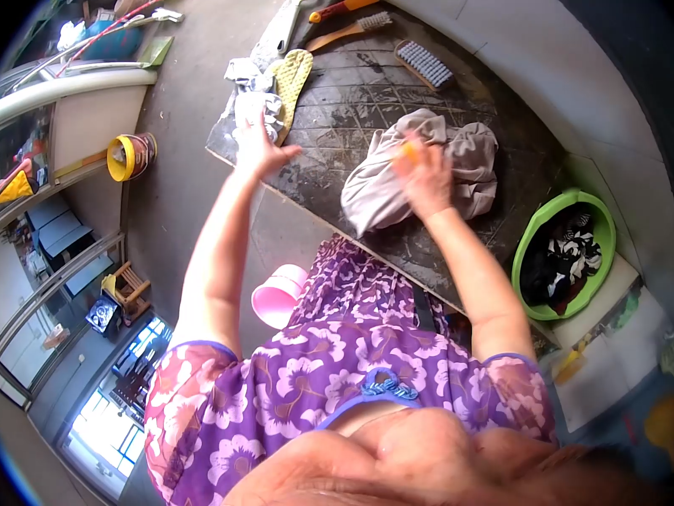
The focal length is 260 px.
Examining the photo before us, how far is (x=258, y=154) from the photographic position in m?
0.38

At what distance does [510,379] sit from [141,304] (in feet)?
10.79

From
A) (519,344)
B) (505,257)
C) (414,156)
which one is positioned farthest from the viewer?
(505,257)

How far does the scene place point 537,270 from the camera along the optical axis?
52.6 centimetres

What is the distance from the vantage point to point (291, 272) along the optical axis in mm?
1414

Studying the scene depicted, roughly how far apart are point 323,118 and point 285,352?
43.8cm

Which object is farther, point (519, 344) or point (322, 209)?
point (322, 209)

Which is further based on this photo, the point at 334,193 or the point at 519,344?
the point at 334,193

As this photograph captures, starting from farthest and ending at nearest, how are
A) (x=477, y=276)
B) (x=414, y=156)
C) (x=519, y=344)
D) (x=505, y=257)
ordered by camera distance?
1. (x=505, y=257)
2. (x=414, y=156)
3. (x=477, y=276)
4. (x=519, y=344)

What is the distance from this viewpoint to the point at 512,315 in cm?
29.8

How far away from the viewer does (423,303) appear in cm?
50.7

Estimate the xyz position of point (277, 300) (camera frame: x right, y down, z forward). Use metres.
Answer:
(-0.311, 0.246, 1.327)

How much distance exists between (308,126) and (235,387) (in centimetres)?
47.8

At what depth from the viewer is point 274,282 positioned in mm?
1339

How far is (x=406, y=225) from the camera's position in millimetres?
534

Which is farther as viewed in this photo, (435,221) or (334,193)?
(334,193)

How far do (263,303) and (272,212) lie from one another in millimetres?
509

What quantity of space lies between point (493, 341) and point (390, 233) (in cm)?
32.7

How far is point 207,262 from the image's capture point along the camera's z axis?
33.2cm

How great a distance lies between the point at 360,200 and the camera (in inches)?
19.21

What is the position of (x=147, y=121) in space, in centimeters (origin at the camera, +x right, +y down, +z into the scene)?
(-140.0, -95.2, 133.4)

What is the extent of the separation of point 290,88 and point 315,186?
22.1 cm

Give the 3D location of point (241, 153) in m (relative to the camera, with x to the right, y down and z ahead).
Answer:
(-0.160, -0.166, 0.391)
